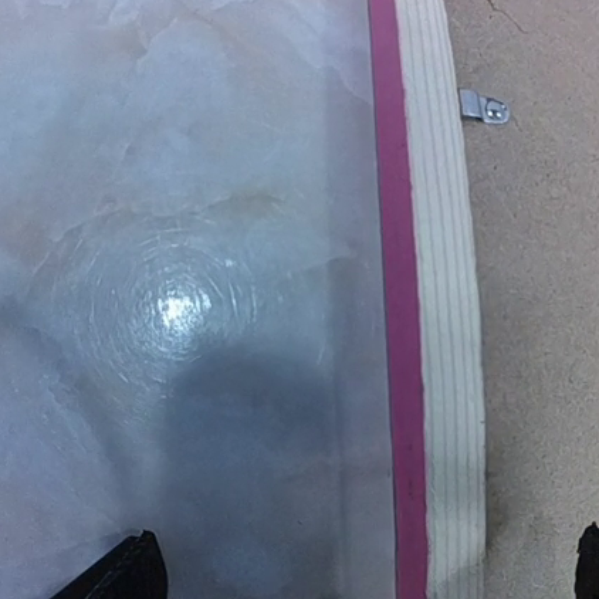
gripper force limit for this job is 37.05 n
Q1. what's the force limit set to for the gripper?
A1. 37.05 n

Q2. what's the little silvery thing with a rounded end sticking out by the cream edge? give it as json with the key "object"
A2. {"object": "small metal tab or clip"}

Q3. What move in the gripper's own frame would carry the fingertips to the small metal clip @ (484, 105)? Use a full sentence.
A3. Reaching the small metal clip @ (484, 105) means the fingers travel 31 millimeters right, 84 millimeters up and 70 millimeters forward.

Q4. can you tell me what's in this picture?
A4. a shiny grey marbled surface with a pink strip and a ridged cream border along its edge, next to a speckled tan surface with a small metal piece on it, and dark gripper tips at the bottom corners.

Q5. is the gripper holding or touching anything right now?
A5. nothing that i can see

